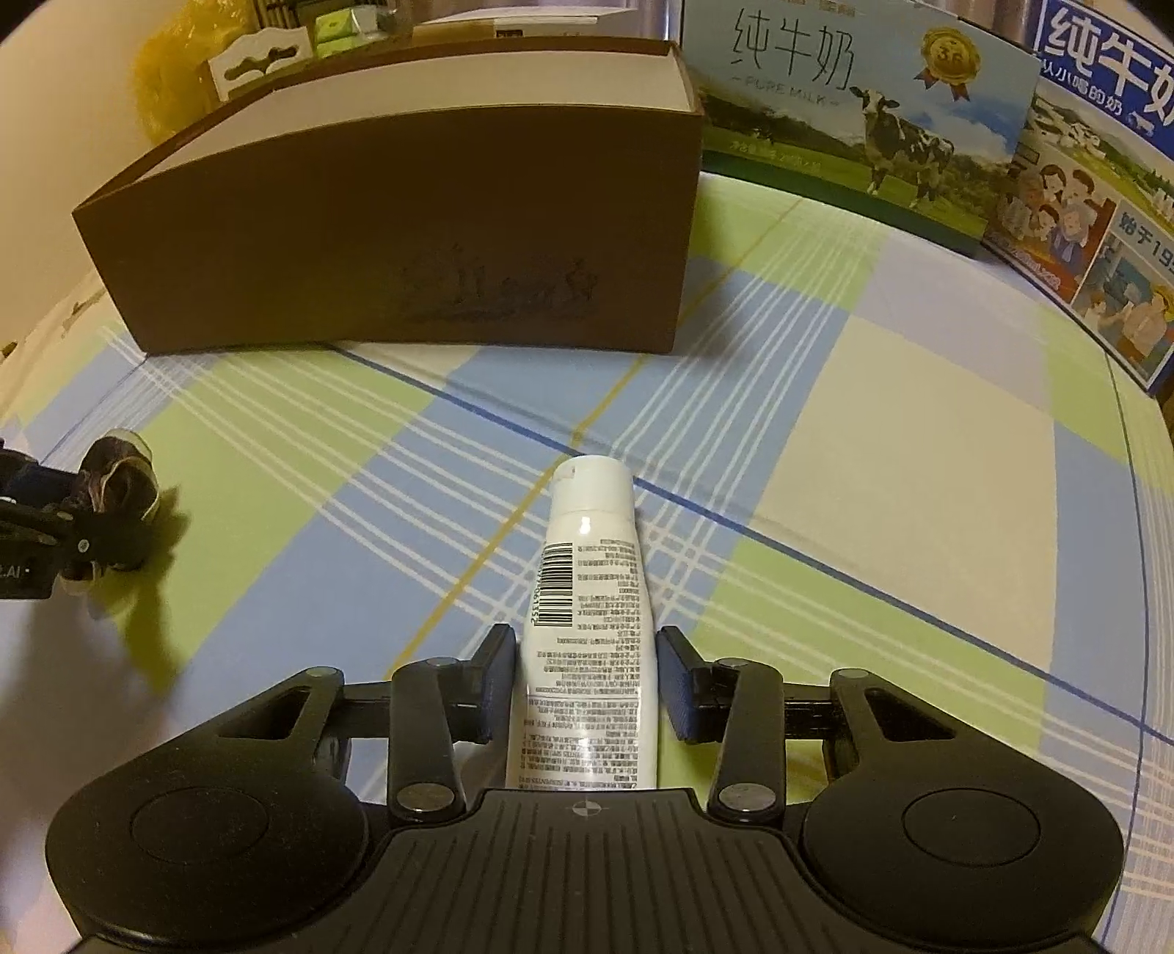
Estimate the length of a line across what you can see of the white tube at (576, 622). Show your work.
Real size ≈ 3.1 cm
Endpoints: (529, 621), (654, 625)
Size in pixels = √((654 − 529)² + (625 − 621)²) = 125 px
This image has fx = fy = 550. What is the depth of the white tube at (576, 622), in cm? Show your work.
Distance = focal length × real size ÷ size in pixels = 550 × 3.1 ÷ 125 = 13.6 cm
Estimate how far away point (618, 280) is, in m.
0.22
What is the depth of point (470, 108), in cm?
15.6
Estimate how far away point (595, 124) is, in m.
0.16
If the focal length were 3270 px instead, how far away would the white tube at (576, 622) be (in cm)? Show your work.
Distance = focal length × real size ÷ size in pixels = 3270 × 3.1 ÷ 125 = 81.1 cm
